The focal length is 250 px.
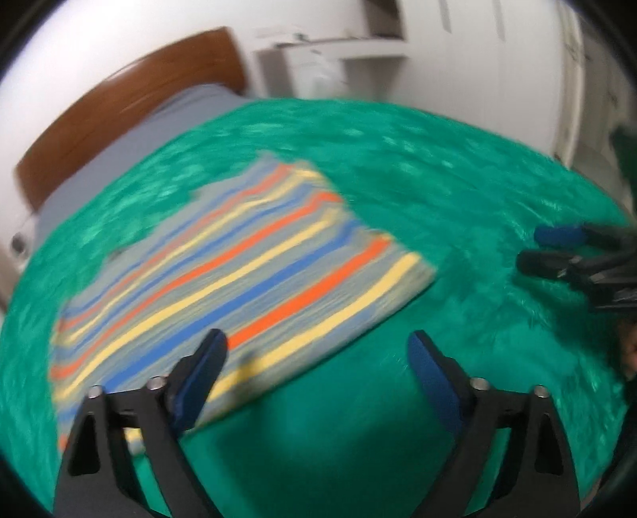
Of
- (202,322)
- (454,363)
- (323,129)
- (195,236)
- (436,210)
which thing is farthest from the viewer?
(323,129)

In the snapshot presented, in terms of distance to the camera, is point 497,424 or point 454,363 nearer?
point 497,424

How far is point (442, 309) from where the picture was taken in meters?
0.136

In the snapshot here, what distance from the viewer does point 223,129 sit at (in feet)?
1.840

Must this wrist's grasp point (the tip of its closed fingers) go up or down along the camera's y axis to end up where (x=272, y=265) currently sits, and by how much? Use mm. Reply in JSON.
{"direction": "up", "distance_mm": 34}

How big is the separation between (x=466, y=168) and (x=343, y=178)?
15.4 cm

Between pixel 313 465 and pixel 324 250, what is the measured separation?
14.3 centimetres

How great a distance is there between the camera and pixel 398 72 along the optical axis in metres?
1.649

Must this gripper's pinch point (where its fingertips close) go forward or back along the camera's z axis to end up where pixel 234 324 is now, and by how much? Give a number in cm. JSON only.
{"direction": "forward", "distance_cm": 2.2}

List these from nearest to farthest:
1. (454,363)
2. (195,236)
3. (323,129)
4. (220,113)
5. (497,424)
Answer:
(497,424), (454,363), (195,236), (323,129), (220,113)

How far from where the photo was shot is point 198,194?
0.971ft

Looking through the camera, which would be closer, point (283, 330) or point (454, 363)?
point (454, 363)

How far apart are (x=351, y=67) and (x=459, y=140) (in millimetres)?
2174

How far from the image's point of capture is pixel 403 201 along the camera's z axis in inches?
8.35

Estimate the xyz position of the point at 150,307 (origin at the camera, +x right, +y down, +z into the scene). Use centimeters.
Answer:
(-14.6, 3.8, 17.9)

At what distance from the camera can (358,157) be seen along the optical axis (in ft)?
0.931

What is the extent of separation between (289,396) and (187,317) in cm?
9.9

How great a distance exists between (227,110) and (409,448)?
1080 millimetres

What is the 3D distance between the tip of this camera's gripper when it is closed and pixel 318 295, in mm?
31

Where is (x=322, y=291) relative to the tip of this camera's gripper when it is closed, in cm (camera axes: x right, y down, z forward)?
(0.5, -1.7, 2.9)

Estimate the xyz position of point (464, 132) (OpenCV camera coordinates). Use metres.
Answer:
(0.238, -0.213, 0.300)

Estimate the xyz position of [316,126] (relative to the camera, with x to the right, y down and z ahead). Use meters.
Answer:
(0.000, -0.246, 0.388)

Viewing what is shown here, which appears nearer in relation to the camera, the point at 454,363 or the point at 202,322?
the point at 454,363

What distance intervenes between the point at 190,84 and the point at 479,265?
175.2 centimetres

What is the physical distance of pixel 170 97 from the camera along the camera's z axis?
1057 millimetres

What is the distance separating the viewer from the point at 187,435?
10.6cm

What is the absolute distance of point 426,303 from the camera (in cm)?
14.1
